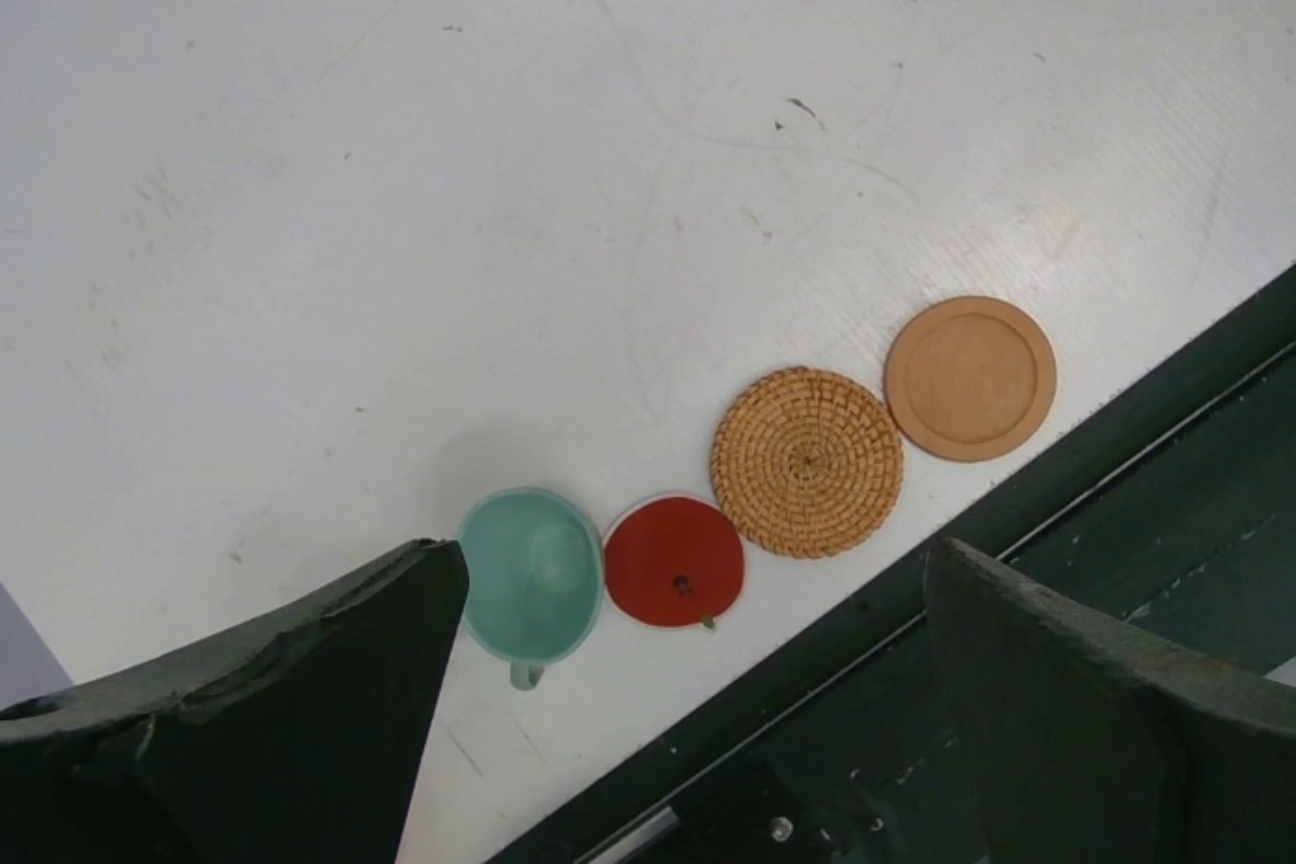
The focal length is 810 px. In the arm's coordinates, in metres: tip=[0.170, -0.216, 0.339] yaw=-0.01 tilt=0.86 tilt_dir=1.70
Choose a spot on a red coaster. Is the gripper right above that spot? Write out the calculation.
Red coaster: pixel (671, 550)
Spot straight below the gripper: (782, 471)
Gap right in the image ≈ -0.065 m
Gap up in the image ≈ -0.048 m
Image right, in the arm's axes = (cos(yaw), sin(yaw)) = (cos(-0.01), sin(-0.01)) = (1.000, -0.010)
Image up, in the arm's axes = (-sin(yaw), cos(yaw)) = (0.010, 1.000)
Move = gap right · image right + gap up · image up = -0.065 · (1.000, -0.010) + (-0.048) · (0.010, 1.000) = (-0.065, -0.047) m
New position = tip + move = (0.170, -0.216) + (-0.065, -0.047) = (0.105, -0.263) m
Distance to move = √((-0.065)² + (-0.047)²) = 0.080 m
Lined up (within 0.02 m)? 0.080 ≥ 0.02, so no
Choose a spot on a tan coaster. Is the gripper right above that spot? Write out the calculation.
Tan coaster: pixel (809, 451)
Spot straight below the gripper: (782, 471)
Gap right in the image ≈ 0.016 m
Gap up in the image ≈ 0.011 m
Image right, in the arm's axes = (cos(yaw), sin(yaw)) = (cos(-0.01), sin(-0.01)) = (1.000, -0.010)
Image up, in the arm's axes = (-sin(yaw), cos(yaw)) = (0.010, 1.000)
Move = gap right · image right + gap up · image up = 0.016 · (1.000, -0.010) + 0.011 · (0.010, 1.000) = (0.016, 0.011) m
New position = tip + move = (0.170, -0.216) + (0.016, 0.011) = (0.186, -0.205) m
Distance to move = √(0.016² + 0.011²) = 0.019 m
Lined up (within 0.02 m)? 0.019 < 0.02, so yes
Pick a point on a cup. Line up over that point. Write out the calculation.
Cup: pixel (529, 539)
Spot straight below the gripper: (782, 471)
Gap right in the image ≈ -0.148 m
Gap up in the image ≈ -0.041 m
Image right, in the arm's axes = (cos(yaw), sin(yaw)) = (cos(-0.01), sin(-0.01)) = (1.000, -0.010)
Image up, in the arm's axes = (-sin(yaw), cos(yaw)) = (0.010, 1.000)
Move = gap right · image right + gap up · image up = -0.148 · (1.000, -0.010) + (-0.041) · (0.010, 1.000) = (-0.148, -0.040) m
New position = tip + move = (0.170, -0.216) + (-0.148, -0.040) = (0.022, -0.256) m
Distance to move = √((-0.148)² + (-0.040)²) = 0.153 m
Lined up already (within 0.02 m)? 0.153 ≥ 0.02, so no
